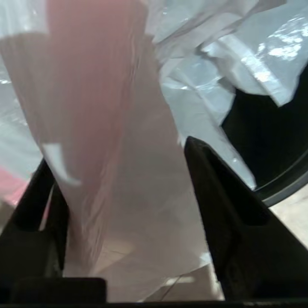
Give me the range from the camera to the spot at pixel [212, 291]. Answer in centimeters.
50.5 centimeters
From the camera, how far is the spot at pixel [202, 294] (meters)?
0.511 meters
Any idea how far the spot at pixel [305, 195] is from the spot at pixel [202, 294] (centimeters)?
24.7 centimeters
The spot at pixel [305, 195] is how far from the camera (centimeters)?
52.1 centimeters
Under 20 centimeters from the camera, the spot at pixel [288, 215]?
No
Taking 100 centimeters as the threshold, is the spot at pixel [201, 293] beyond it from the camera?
No
